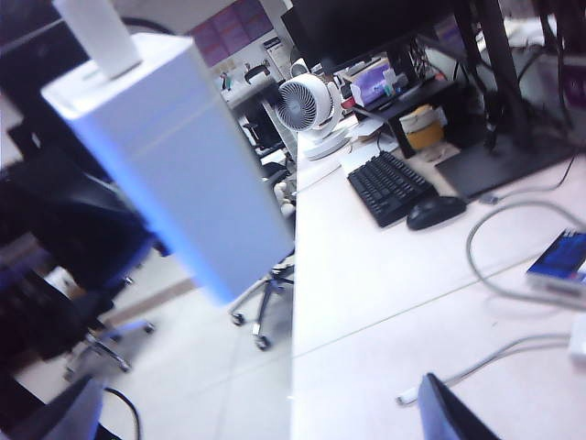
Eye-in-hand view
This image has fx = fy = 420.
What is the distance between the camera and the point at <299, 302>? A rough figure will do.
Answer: Around 79 cm.
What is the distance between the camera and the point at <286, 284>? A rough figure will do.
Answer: Around 234 cm.
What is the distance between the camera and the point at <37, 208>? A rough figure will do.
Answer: Around 17 cm.
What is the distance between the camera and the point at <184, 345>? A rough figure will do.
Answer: Around 257 cm.
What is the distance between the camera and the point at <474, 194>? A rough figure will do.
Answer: Around 80 cm.
